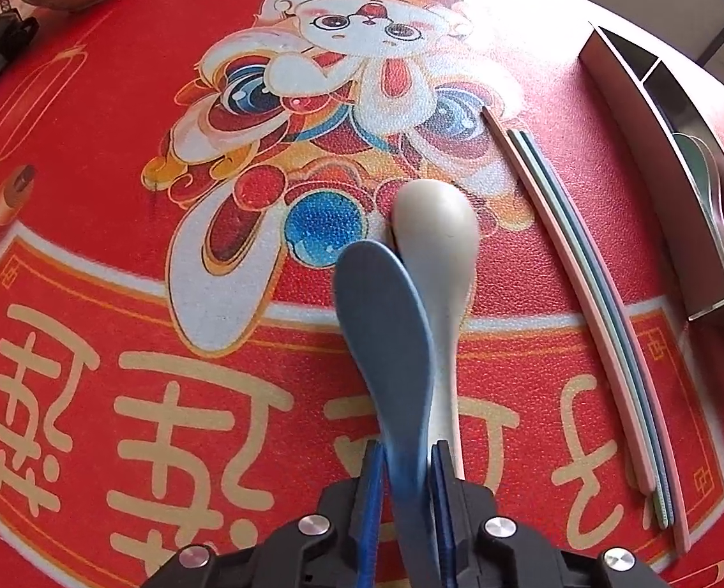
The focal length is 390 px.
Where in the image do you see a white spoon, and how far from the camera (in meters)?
(436,226), 0.147 meters

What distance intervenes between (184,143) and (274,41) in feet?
0.36

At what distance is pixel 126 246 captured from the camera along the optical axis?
0.507 ft

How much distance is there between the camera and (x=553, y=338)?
6.08 inches

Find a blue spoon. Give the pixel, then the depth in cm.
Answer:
[385,335], 10.9 cm

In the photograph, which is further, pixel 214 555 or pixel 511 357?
pixel 511 357

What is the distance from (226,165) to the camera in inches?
6.94

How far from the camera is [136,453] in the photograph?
0.12 m

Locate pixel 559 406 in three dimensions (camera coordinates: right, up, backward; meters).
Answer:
(0.081, -0.045, -0.142)

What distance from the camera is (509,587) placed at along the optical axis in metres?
0.05

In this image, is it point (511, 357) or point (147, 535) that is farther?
point (511, 357)

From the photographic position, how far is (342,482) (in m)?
0.09

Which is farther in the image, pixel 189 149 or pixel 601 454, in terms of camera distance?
pixel 189 149

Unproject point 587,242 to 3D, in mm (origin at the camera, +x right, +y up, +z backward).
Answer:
(110, 29, -172)

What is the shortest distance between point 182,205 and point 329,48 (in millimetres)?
149

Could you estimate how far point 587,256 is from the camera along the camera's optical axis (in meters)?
0.17

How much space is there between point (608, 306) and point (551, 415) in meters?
0.06

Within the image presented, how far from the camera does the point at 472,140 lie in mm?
199
